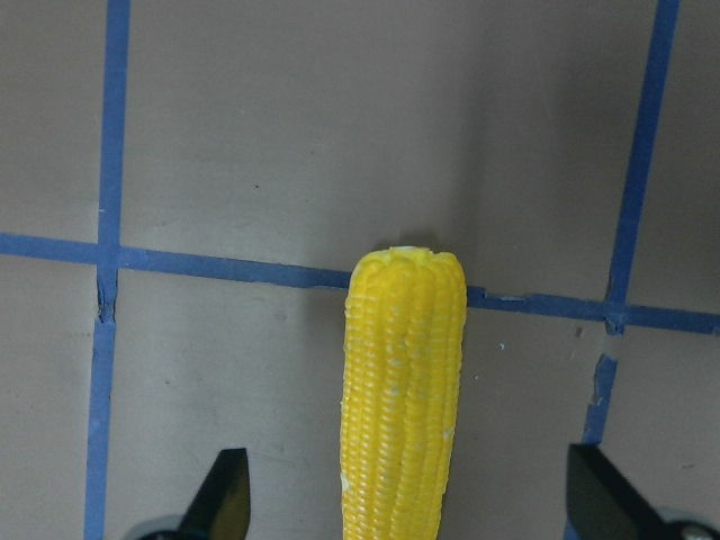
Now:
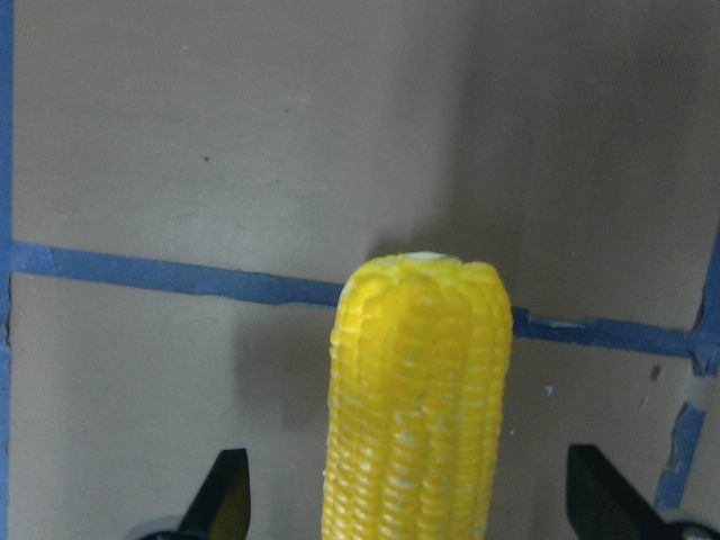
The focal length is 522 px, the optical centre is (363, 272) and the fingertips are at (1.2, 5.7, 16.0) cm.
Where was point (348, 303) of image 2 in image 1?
[356, 278]
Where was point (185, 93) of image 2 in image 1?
[242, 142]
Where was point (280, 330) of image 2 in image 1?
[309, 306]
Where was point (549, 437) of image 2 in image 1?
[504, 380]
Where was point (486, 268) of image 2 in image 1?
[449, 255]
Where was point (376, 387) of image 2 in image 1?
[375, 331]
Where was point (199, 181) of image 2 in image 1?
[252, 202]
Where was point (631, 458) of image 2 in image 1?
[564, 396]
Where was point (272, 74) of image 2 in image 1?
[302, 128]
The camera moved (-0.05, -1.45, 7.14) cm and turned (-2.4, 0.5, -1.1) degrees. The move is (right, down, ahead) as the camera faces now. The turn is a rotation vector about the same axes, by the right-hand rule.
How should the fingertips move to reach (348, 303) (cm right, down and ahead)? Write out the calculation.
Same point in image 1: (356, 278)
Lens distortion: small
Without the rotation = (356, 278) rotated by (2.4, -0.5, 1.1) degrees = (352, 256)
Disparity in y = 256 - 303 = -47 px
Pixels from centre = 256 - 272 = -16 px
Depth = (focal length · move down - pixels from centre · move ahead) / disparity = (522 · (-1.45) - (-16) · 7.14) / (-47) = (-756.9 - (-114.24)) / (-47) = -642.66 / (-47) = 13.7 cm
Right of the camera = (x - centre x) · depth / focal length = (348 - 363) · 13.7 / 522 = -0.4 cm
Down from the camera = (y - centre y) · depth / focal length = (303 - 272) · 13.7 / 522 = 0.8 cm
Offset = (right, down, depth) - fingertips = (-0.4, 0.8, 13.7) - (1.2, 5.7, 16.0) = (-1.6, -4.9, -2.3) cm
Between the fingers? no
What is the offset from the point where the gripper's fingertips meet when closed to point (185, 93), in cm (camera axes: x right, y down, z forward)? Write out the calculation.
Same point in image 1: (242, 142)
Lens distortion: small
Without the rotation = (242, 142) rotated by (2.4, -0.5, 1.1) degrees = (239, 116)
Disparity in x = 239 - 185 = 54 px
Pixels from centre = 239 - 363 = -124 px
Depth = (focal length · move right - pixels from centre · move ahead) / disparity = (522 · (-0.05) - (-124) · 7.14) / 54 = (-26.1 - (-885.36)) / 54 = 859.26 / 54 = 15.9 cm
Right of the camera = (x - centre x) · depth / focal length = (185 - 363) · 15.9 / 522 = -5.4 cm
Down from the camera = (y - centre y) · depth / focal length = (93 - 272) · 15.9 / 522 = -5.5 cm
Offset = (right, down, depth) - fingertips = (-5.4, -5.5, 15.9) - (1.2, 5.7, 16.0) = (-6.6, -11.2, -0.1) cm
Between the fingers? no
